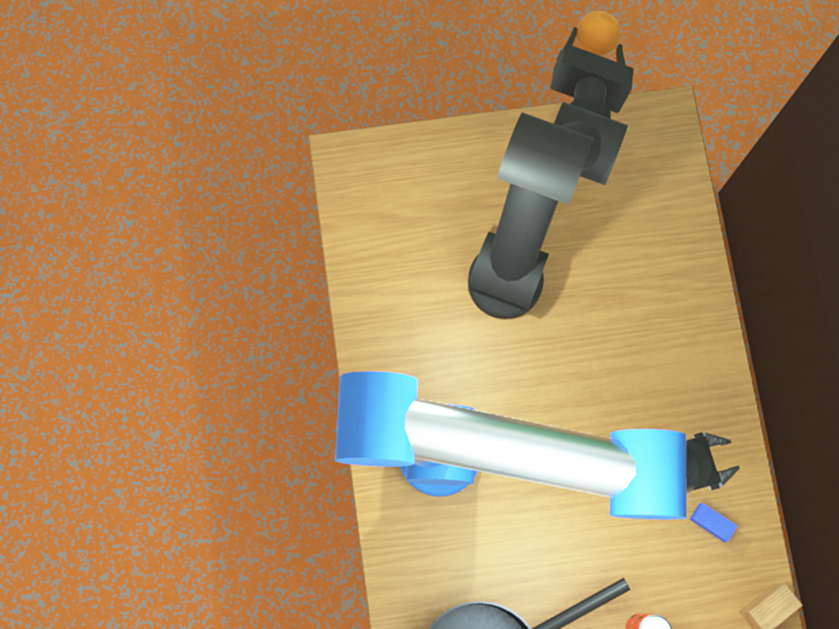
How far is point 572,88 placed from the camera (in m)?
2.024

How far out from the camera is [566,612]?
74.85 inches

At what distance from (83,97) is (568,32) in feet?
4.059

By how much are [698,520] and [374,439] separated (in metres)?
0.695

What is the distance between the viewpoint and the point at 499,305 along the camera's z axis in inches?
82.78

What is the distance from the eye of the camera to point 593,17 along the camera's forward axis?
6.854 feet

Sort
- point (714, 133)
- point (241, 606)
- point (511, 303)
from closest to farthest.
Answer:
point (511, 303), point (241, 606), point (714, 133)

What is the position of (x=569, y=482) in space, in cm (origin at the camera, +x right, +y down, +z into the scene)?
(21.0, 23.5, 168.2)

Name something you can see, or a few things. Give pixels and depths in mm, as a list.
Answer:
- block [713, 522]: 2027 mm

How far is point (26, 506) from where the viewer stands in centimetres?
279.8

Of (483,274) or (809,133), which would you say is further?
(809,133)

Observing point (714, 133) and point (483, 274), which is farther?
point (714, 133)

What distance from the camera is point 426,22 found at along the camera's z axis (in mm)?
3072

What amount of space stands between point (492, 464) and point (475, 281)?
450 millimetres

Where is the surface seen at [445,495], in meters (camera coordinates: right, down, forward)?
(0.044, 0.309, 2.048)

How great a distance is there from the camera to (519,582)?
203.2cm

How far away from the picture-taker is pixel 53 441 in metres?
2.832

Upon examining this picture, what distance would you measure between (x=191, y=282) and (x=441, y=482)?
3.930 feet
